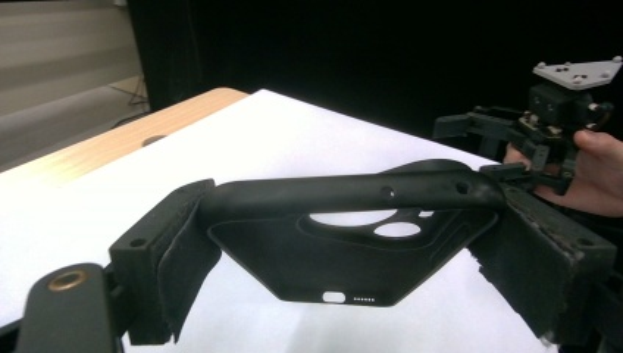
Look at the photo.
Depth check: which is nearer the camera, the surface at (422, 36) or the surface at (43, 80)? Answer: The surface at (422, 36).
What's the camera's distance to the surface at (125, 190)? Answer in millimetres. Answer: I'd estimate 357 mm.
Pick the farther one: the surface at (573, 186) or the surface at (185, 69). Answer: Looks like the surface at (185, 69).
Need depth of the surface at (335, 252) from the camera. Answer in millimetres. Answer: Close to 101 mm.
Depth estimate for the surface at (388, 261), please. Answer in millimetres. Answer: Roughly 104 mm from the viewpoint.
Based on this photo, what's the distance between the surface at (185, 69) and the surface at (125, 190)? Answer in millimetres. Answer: Straight line: 1251 mm.
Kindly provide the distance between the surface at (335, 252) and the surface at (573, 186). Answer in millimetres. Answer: Roughly 344 mm in a straight line.
